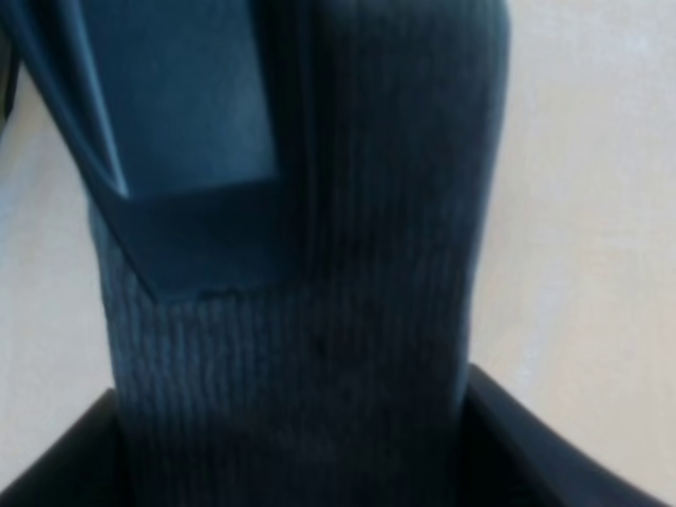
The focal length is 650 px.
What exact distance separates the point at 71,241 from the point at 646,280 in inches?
14.78

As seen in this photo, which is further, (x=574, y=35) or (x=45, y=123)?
(x=574, y=35)

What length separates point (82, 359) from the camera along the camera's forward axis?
36.1 cm

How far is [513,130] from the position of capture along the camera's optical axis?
0.45 metres

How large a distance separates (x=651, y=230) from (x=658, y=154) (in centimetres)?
5.8

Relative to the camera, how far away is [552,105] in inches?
18.03

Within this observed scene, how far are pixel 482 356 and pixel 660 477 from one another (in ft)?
0.47

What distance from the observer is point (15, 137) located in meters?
0.38

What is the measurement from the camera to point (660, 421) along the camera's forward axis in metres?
0.43

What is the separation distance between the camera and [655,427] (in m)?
0.43

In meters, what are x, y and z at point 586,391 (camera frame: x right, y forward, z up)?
(0.159, 0.429, -0.082)

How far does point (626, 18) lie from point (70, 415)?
475 mm

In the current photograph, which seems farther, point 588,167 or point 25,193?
point 588,167

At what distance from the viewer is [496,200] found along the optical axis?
17.28 inches

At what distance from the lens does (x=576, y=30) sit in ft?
1.58

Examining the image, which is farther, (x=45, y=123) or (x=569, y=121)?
(x=569, y=121)

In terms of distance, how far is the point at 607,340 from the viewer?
0.44 meters

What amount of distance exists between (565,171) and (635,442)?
0.19 meters

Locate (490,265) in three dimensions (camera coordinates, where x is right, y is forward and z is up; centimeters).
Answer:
(9.7, 42.9, 0.1)

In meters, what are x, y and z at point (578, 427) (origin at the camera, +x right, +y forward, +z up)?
(0.150, 0.420, -0.103)

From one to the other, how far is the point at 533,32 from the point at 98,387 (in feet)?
1.23
